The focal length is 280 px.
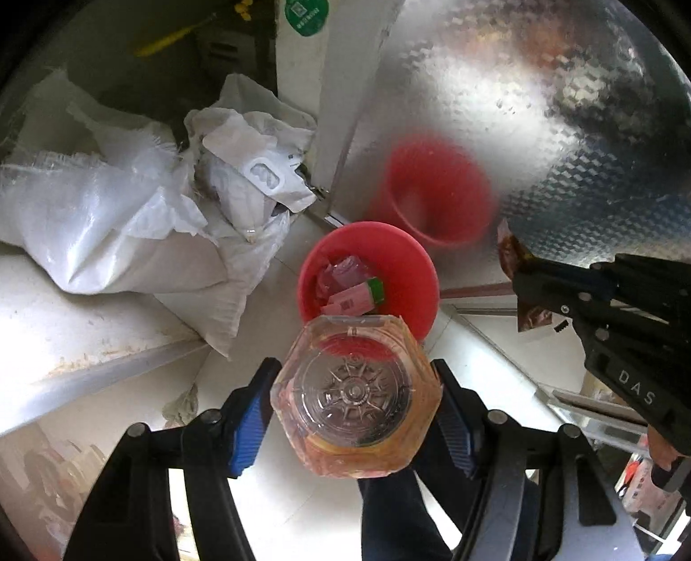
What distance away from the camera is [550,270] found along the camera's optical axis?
4.60 inches

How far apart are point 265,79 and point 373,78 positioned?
155 millimetres

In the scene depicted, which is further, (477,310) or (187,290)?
(477,310)

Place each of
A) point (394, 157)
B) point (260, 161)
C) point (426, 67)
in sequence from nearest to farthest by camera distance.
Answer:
1. point (426, 67)
2. point (394, 157)
3. point (260, 161)

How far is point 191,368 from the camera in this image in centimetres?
49.0

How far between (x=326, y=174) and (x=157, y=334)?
1.088 ft

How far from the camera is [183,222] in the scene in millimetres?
219

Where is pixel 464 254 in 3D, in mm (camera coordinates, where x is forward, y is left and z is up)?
(370, -172, 38)

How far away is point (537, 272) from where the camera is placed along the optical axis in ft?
0.396

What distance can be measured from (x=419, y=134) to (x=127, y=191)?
0.263 metres

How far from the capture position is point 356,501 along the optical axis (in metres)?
0.582

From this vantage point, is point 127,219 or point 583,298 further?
point 127,219

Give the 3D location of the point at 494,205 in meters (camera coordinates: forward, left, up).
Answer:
(0.239, -0.149, 0.077)

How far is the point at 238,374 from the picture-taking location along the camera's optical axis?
57.5 cm

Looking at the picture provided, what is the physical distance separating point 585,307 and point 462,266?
0.328 metres

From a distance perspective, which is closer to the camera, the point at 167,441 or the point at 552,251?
the point at 167,441

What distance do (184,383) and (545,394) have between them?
1038 mm

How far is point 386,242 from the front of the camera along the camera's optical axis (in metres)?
0.451

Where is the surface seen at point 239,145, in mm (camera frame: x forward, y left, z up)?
(293, 132, 169)

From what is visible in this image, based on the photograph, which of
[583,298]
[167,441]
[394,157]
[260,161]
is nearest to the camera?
[167,441]

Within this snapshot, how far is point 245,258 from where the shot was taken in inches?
18.10

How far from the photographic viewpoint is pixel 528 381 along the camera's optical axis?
68.5 centimetres

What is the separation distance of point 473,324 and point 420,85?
592 mm
